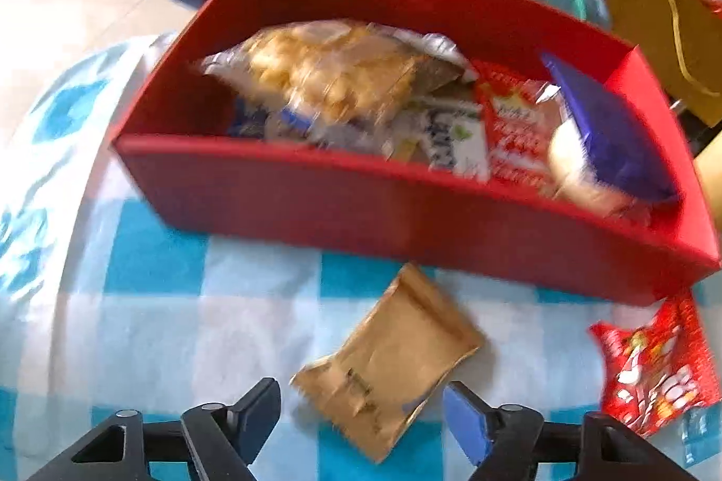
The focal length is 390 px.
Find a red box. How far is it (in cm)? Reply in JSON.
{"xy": [206, 181], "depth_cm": 13.4}
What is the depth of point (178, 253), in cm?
17.3
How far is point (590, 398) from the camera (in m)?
0.175
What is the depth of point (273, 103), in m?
0.137
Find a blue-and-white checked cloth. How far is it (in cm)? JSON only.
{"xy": [89, 309], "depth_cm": 15.9}
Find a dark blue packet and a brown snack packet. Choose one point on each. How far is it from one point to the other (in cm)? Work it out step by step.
Dark blue packet: pixel (623, 157), depth: about 14.8 cm
Brown snack packet: pixel (375, 385), depth: about 14.9 cm
Offset across the image: about 15.5 cm
Depth offset = 14.9 - 14.8 = 0.1 cm
Straight-line distance = sqrt(offset across the image^2 + depth offset^2) = sqrt(15.5^2 + 0.1^2) = 15.5 cm
